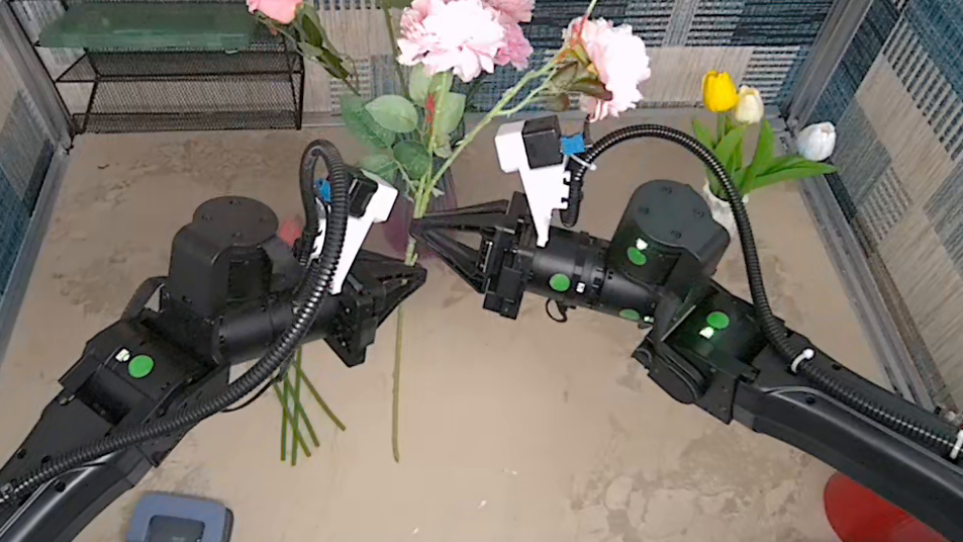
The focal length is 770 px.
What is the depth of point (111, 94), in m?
1.217
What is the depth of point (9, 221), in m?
1.110
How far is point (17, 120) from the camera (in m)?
1.140
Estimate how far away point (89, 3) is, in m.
1.072
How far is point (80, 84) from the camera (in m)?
1.208
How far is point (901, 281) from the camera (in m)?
1.035
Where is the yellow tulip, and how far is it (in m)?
(719, 94), 0.833 m
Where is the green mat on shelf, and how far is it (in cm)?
(98, 24), 99.5 cm
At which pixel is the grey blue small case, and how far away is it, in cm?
(185, 527), 82.2 cm
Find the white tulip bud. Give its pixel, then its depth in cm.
(817, 140), 78.3 cm
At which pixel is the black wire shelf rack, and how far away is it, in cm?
(142, 9), 108.9 cm
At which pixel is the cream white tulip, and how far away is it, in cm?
(749, 106), 82.8 cm
